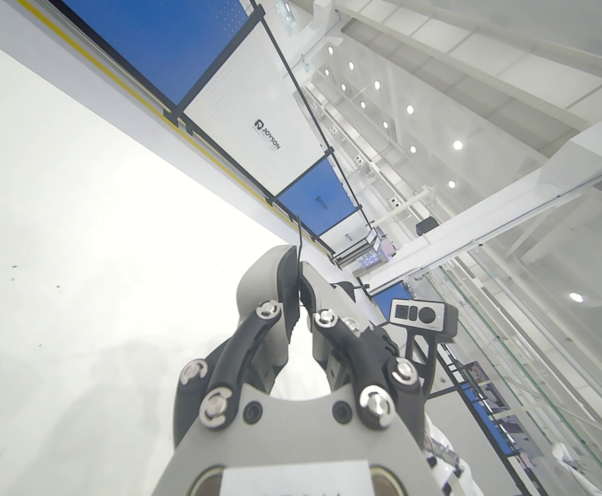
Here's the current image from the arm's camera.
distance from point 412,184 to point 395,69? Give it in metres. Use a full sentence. distance from point 412,184 to point 395,69 is roughly 2.12 m
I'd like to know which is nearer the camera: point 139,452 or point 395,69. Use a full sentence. Point 139,452 and point 395,69 differ in depth, and the closer of them is point 139,452.
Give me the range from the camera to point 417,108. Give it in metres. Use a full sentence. The range from the camera to point 417,108 is 3.76 m.
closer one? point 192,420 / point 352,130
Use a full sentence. From the camera's viewpoint, the closer of point 192,420 and point 352,130 is point 192,420.
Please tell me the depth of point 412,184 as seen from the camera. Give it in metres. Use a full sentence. From where the picture was taken, point 412,184 is about 4.43 m away.
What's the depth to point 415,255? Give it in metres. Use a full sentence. In camera coordinates, point 415,255 has a depth of 3.03 m.
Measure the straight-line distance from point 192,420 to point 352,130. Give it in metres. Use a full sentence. The distance from point 192,420 to point 352,130 is 6.13 m.
